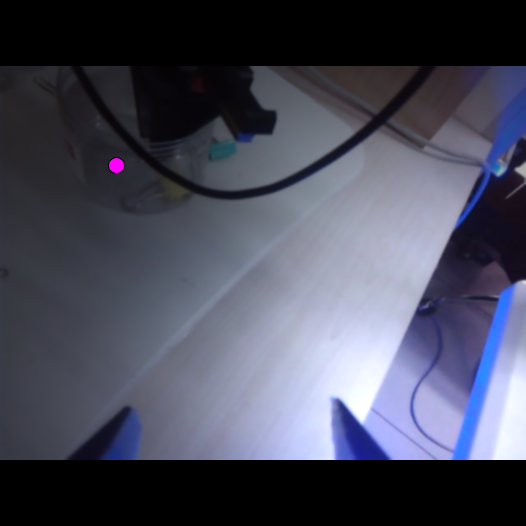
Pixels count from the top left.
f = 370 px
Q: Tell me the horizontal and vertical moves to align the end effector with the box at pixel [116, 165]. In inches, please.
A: Left: 3.7 inches, then up: 0.7 inches
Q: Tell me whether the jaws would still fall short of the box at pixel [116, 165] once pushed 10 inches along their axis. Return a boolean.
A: False
